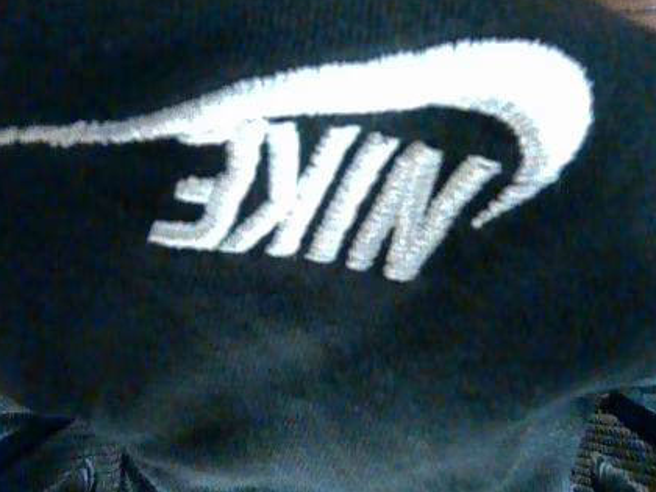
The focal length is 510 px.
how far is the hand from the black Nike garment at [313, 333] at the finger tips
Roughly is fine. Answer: 3 cm.
